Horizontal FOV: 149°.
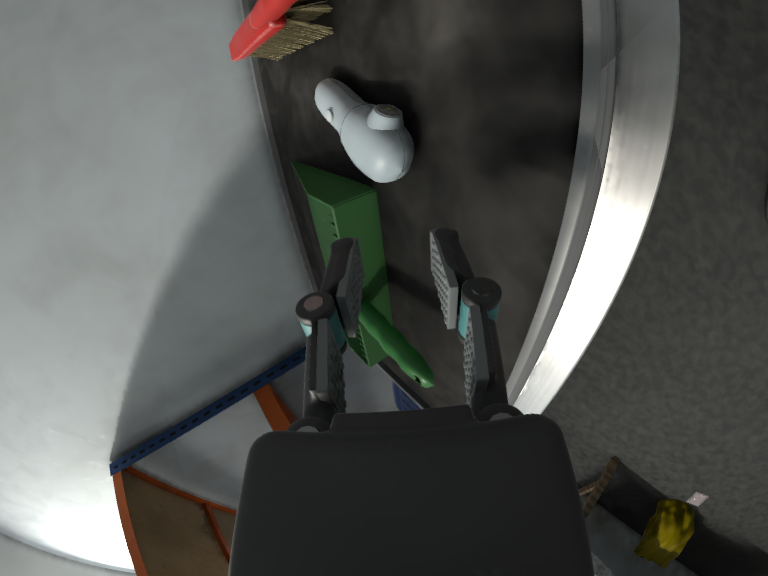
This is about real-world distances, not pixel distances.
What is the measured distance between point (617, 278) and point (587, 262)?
24 millimetres

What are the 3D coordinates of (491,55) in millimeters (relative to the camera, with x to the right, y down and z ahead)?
(56, -121, 110)

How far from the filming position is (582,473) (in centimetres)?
132.7

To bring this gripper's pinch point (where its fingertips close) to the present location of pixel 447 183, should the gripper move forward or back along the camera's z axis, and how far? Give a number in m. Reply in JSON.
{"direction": "forward", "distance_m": 0.052}

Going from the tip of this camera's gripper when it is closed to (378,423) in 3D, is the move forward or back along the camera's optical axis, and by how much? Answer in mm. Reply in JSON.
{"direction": "back", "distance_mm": 77}

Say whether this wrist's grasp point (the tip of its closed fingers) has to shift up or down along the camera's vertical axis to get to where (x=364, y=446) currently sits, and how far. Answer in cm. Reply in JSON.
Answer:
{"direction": "down", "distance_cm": 4.0}

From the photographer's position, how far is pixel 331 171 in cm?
31.2

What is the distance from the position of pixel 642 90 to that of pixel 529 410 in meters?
0.310

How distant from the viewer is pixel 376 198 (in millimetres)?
265

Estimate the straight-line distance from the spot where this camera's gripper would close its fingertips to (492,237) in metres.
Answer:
0.083

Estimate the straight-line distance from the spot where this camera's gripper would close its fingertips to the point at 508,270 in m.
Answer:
0.090

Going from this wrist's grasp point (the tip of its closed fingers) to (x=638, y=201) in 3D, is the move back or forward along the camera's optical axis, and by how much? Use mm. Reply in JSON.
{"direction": "back", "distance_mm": 24}

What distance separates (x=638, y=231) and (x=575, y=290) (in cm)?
6.7

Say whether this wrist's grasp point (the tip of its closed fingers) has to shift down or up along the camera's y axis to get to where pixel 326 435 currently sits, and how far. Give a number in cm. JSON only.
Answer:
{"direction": "down", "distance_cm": 4.0}

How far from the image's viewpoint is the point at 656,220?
0.598 meters

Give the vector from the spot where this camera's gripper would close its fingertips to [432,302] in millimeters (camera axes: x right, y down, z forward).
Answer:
(41, 22, 143)

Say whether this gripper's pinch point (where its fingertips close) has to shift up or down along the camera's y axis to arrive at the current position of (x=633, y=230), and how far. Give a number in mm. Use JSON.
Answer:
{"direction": "up", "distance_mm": 25}

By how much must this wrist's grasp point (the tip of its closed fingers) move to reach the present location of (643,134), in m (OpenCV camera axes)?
(0.126, -0.070, -0.044)

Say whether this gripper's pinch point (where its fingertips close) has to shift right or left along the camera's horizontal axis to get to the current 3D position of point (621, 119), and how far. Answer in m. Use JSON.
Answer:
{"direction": "right", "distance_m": 0.118}

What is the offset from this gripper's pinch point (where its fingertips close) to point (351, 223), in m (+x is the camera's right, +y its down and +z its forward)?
(-0.036, -0.051, 0.125)
